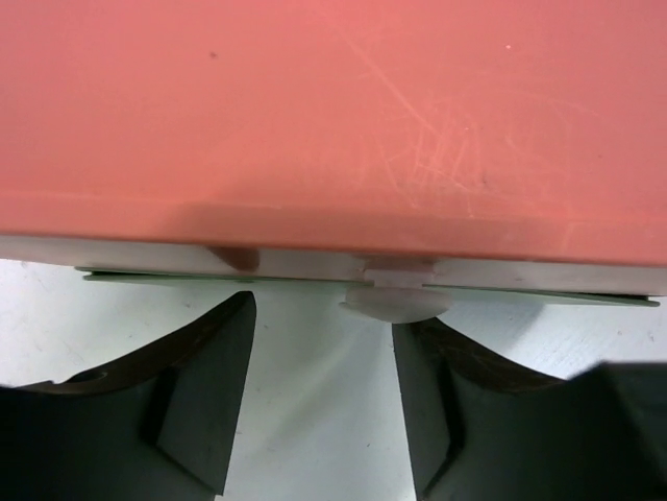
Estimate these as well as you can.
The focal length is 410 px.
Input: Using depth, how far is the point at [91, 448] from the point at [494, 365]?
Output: They're about 70 mm apart.
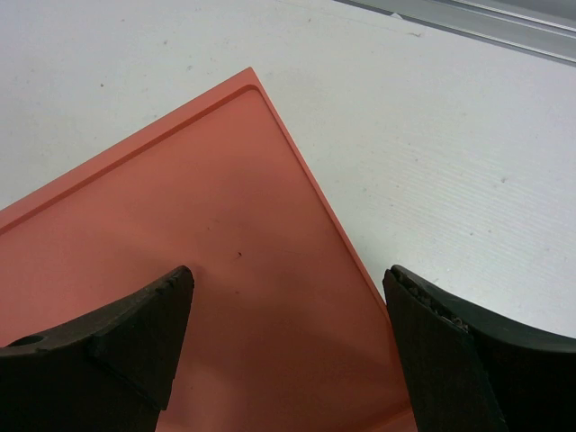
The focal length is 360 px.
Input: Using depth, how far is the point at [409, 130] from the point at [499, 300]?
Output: They're about 155 mm apart.
